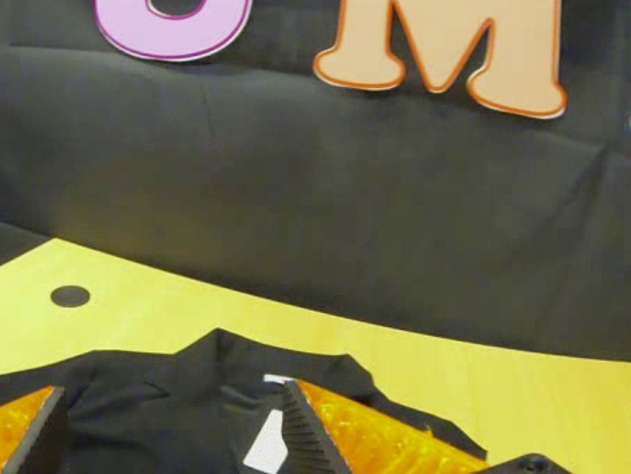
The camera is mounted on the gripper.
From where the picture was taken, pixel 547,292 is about 64.8 cm away.
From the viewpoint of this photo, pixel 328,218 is 66.2 cm away.
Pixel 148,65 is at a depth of 60.2 cm.
